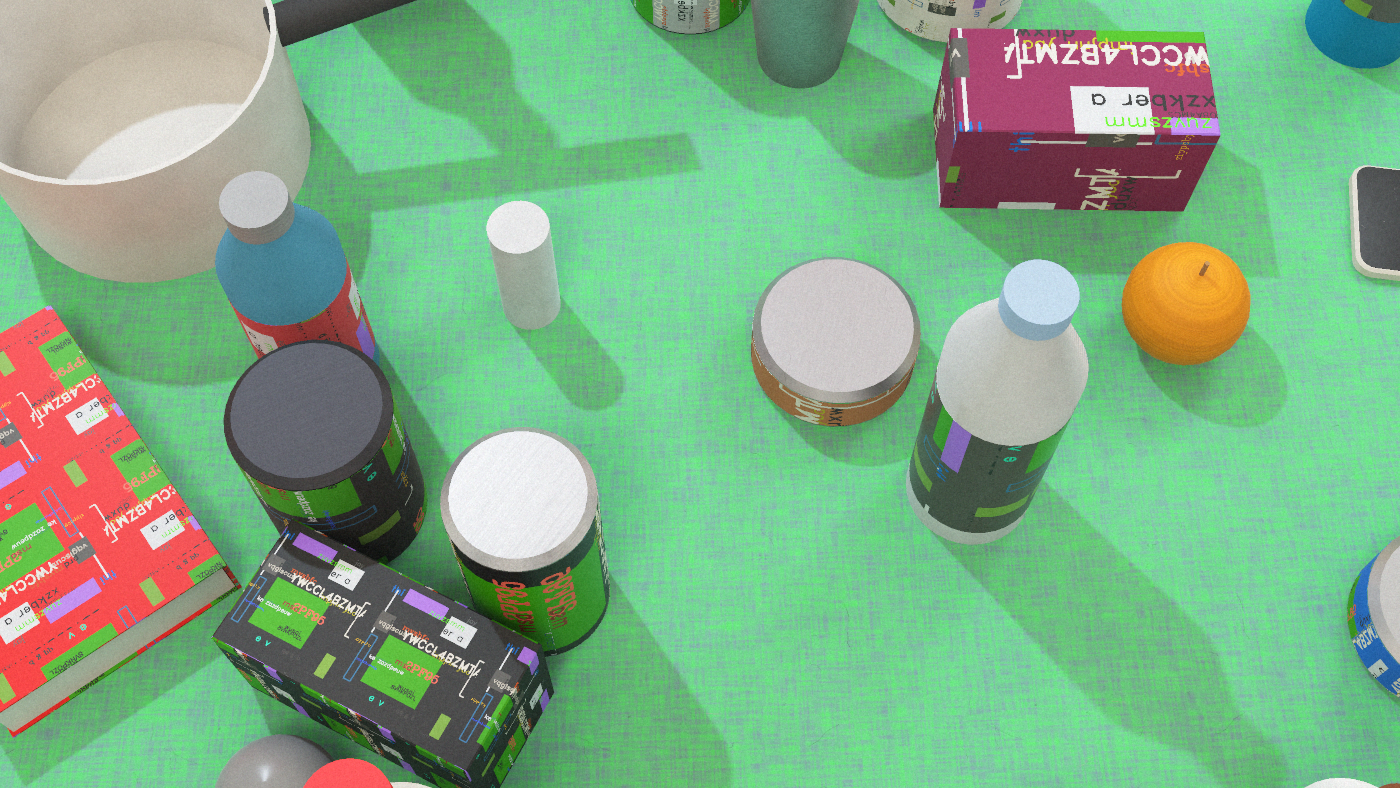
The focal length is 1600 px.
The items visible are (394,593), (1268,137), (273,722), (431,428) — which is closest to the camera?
(394,593)

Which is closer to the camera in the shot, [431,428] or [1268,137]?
[431,428]

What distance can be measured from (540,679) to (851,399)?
0.676 feet

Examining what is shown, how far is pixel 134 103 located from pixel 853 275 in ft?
1.379

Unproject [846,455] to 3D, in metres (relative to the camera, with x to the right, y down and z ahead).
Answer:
(0.074, 0.031, 0.812)

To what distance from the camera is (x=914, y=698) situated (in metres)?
0.754

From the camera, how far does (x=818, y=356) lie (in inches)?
31.41

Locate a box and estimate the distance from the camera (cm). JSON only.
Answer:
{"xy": [1073, 119], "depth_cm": 82.0}

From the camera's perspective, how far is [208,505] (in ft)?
2.617

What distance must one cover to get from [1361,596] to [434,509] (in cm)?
44.7

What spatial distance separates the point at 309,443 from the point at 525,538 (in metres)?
0.109

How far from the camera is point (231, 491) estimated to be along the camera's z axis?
0.801 meters

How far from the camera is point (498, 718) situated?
676 millimetres

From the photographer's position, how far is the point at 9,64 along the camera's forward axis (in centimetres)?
86.9

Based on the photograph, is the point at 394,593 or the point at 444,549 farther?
the point at 444,549

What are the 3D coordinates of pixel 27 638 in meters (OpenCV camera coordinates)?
(-0.308, 0.112, 0.734)

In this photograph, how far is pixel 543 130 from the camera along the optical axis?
90.3cm

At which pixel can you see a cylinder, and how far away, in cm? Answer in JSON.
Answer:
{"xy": [524, 264], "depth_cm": 78.7}

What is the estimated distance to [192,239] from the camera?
83.2 cm
